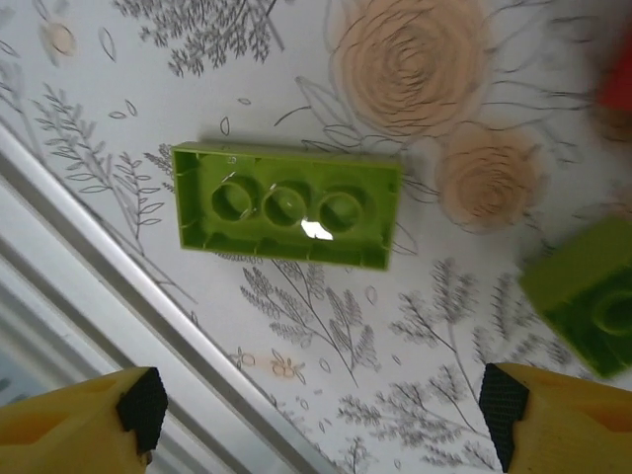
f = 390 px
The aluminium rail located at (79, 276) is located 110 mm from the end effector's fingertips.
The upturned green brick located at (286, 207) is at a depth of 117 mm.
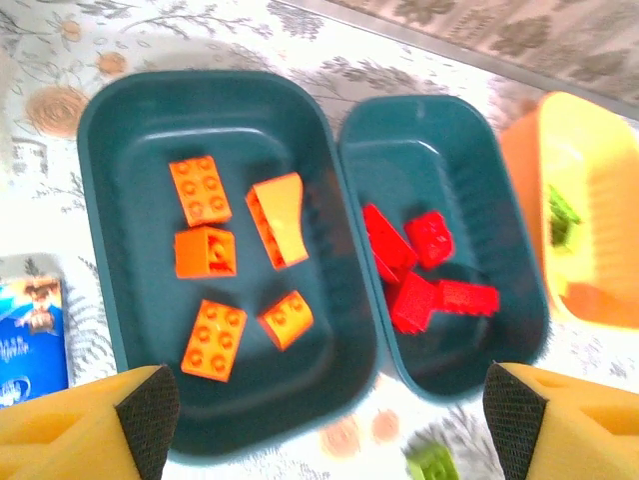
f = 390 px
The green lego located at (431, 462) is located 277 mm from the end effector's fingertips.
The teal container located at (419, 150) is at a depth of 395 mm.
